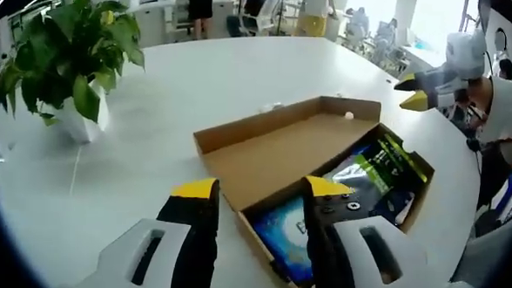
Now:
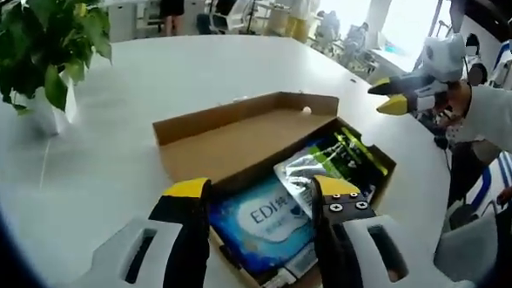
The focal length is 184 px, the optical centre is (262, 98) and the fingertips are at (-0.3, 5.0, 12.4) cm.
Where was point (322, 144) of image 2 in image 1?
[367, 152]
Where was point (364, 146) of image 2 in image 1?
[406, 153]
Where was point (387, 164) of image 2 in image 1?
[427, 171]
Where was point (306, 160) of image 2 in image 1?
[353, 169]
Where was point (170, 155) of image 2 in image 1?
[213, 165]
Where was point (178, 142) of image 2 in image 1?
[220, 150]
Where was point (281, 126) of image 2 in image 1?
[326, 133]
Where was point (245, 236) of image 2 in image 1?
[290, 248]
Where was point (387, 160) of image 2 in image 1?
[427, 166]
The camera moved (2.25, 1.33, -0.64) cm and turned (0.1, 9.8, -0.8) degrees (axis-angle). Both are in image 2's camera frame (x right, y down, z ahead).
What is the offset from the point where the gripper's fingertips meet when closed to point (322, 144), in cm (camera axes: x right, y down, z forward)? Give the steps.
In image 1: (367, 152)
Lens distortion: too large to triangulate
Depth by eye ≈ 27.4 cm
Right of the camera ≈ 9.5 cm
Down from the camera ≈ 7.3 cm
Offset = (right, down, depth) - fingertips = (9.5, 7.3, 27.4) - (-0.3, 5.0, 12.4) = (9.8, 2.3, 15.0) cm
Between the fingers? no
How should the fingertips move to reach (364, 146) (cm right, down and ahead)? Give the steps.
In image 1: (406, 153)
Lens distortion: too large to triangulate
Depth by eye ≈ 27.6 cm
Right of the camera ≈ 17.6 cm
Down from the camera ≈ 8.3 cm
Offset = (right, down, depth) - fingertips = (17.6, 8.3, 27.6) - (-0.3, 5.0, 12.4) = (17.9, 3.3, 15.2) cm
Between the fingers? no
